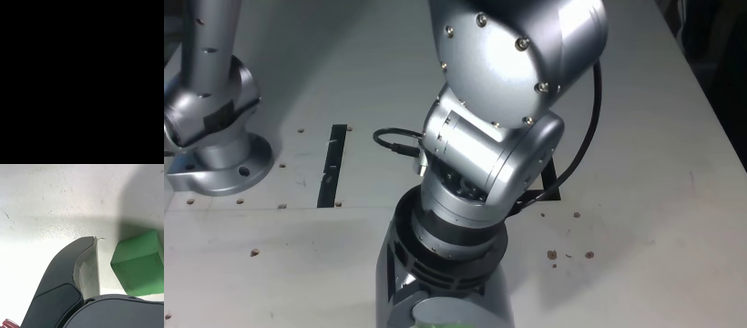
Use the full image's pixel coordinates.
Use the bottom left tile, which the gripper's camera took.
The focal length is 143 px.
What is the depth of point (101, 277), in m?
0.184
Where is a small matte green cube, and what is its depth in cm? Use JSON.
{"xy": [142, 262], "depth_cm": 10.5}
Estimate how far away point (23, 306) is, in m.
0.302
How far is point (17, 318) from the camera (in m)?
0.348
